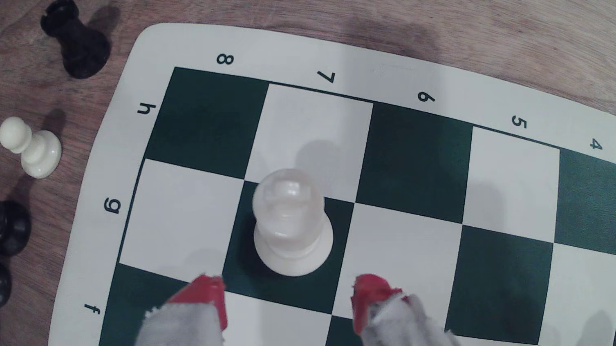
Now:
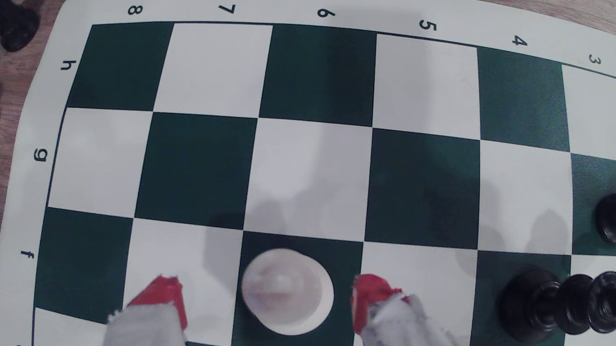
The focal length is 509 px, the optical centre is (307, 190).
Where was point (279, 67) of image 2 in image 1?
[378, 151]
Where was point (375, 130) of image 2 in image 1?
[464, 227]
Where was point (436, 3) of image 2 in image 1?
[529, 99]
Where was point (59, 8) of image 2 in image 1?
[135, 38]
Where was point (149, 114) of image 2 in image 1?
[239, 182]
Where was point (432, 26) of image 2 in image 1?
[523, 123]
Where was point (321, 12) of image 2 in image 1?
[421, 96]
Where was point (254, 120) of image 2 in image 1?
[351, 205]
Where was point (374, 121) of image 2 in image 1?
[464, 218]
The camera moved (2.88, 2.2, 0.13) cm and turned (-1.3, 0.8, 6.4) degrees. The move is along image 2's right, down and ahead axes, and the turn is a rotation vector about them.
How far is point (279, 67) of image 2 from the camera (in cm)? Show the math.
Same point in image 1: (378, 151)
Lens distortion: small
With the camera's turn undone = (378, 151) rotated by (1.3, -0.8, -6.4) degrees = (365, 132)
Shift in x = 365 - 279 = 86 px
Pixels from centre = 365 - 307 = 58 px
Depth = (focal length × move right - pixels from centre × move ahead) / shift = (509 × 2.88 - 58 × 0.13) / 86 = (1465.92 - 7.54) / 86 = 1458.38 / 86 = 17.0 cm
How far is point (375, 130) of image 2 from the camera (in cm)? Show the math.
Same point in image 1: (464, 227)
Lens distortion: too large to triangulate
Estimated depth ≈ 16.1 cm
